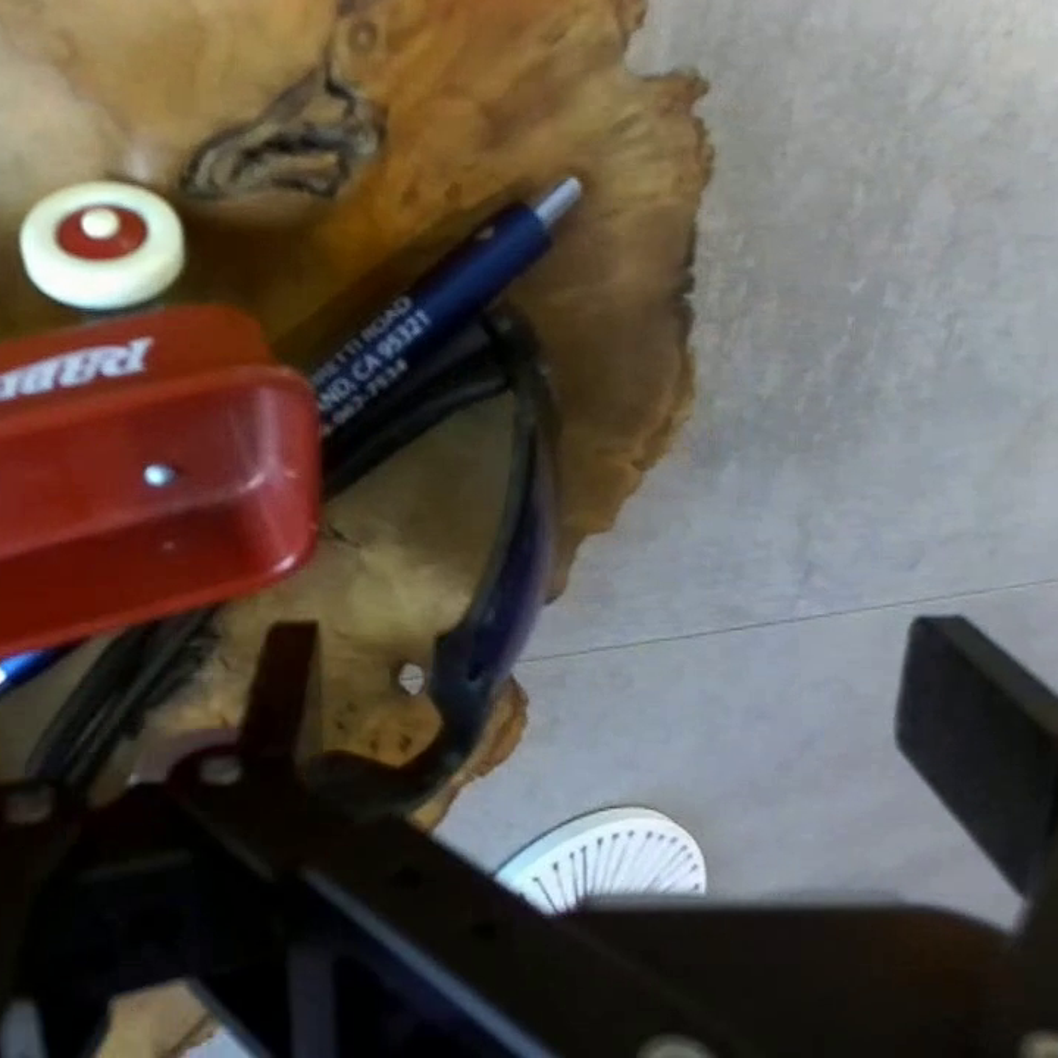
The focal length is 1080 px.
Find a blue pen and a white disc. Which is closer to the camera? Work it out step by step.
Blue pen: at (463, 284), depth: about 17.0 cm
White disc: at (110, 284), depth: about 13.5 cm
Comparison: 13.5 < 17.0
Closer to the camera: white disc
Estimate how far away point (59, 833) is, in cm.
10.3
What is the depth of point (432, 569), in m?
0.196
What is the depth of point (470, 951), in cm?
8.2
